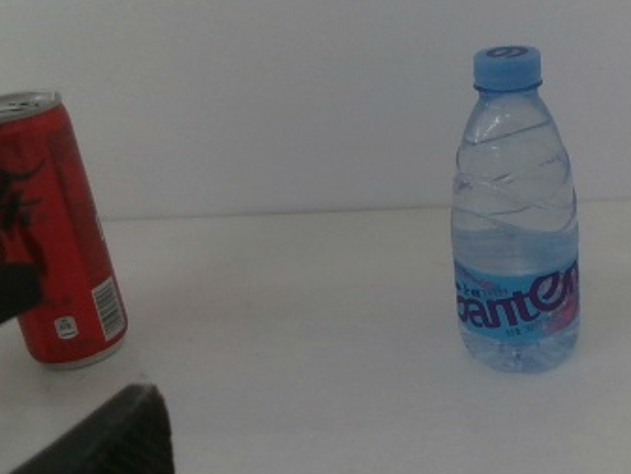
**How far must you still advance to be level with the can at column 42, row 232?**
Along where the gripper points, the separation between its tips and the can at column 42, row 232 is 31.2 cm.

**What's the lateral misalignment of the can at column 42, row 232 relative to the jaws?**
The left/right gap between the gripper fingers and the can at column 42, row 232 measures 18.6 cm to the left.

